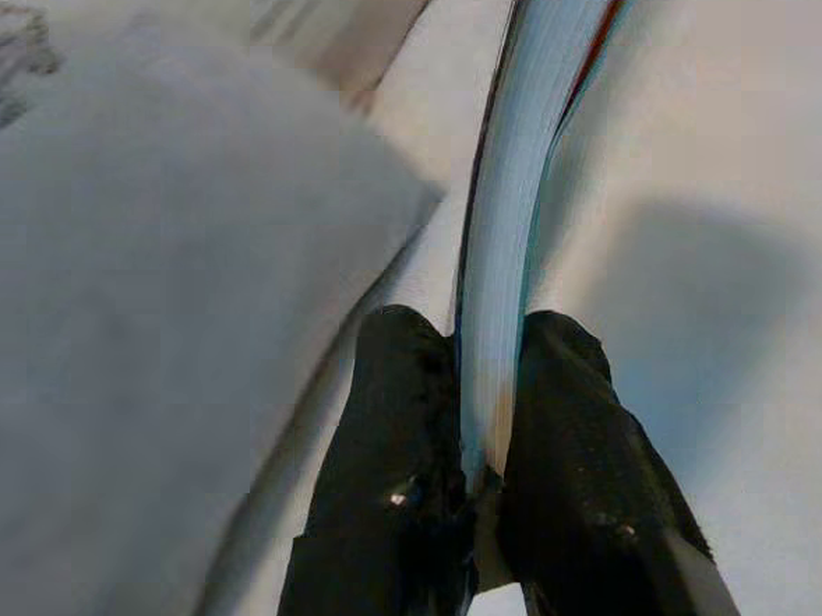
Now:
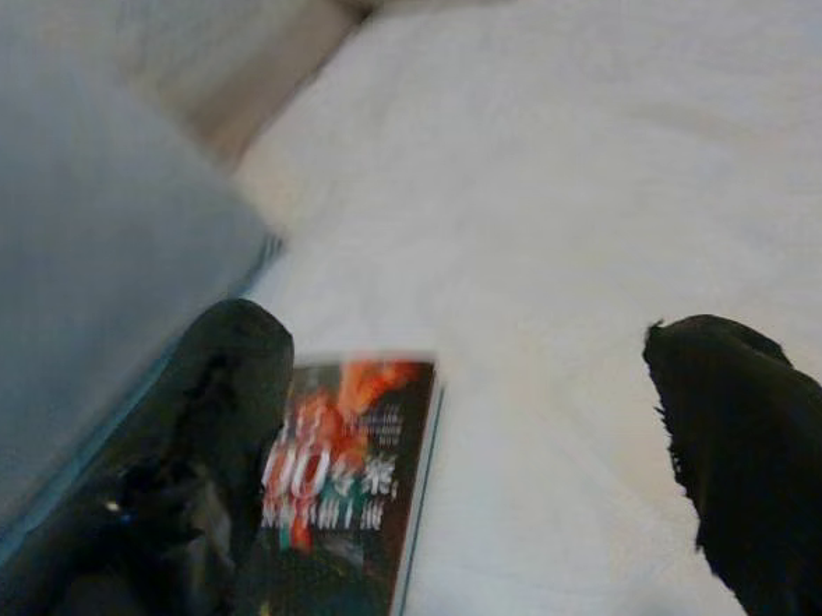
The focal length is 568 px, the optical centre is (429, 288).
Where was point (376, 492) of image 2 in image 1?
hidden
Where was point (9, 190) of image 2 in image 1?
[191, 179]
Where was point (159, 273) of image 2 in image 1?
[335, 242]
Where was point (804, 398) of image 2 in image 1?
on the gripper
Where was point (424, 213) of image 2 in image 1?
[596, 137]
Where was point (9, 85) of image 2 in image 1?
[168, 71]
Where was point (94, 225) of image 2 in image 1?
[270, 203]
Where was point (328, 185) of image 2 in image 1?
[474, 122]
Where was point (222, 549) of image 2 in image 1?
on the gripper
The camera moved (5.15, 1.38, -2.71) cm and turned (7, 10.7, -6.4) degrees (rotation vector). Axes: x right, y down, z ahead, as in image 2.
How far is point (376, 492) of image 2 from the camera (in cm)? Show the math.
Match in image 1: hidden, so can't triangulate
Estimated depth ≈ 25.7 cm
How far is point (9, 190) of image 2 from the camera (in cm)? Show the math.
Match in image 1: (191, 179)
Lens distortion: small
With the camera's turn undone = (191, 179) rotated by (-7, -10.7, 6.4) degrees = (72, 208)
Parallax in x = 72 - 9 = 63 px
Pixels from centre = 72 - 429 = -357 px
Depth = (focal length * move right - pixels from centre * move ahead) / parallax = (568 * 5.15 - (-357) * (-2.71)) / 63 = (2925.2 - 967.47) / 63 = 1957.73 / 63 = 31.1 cm
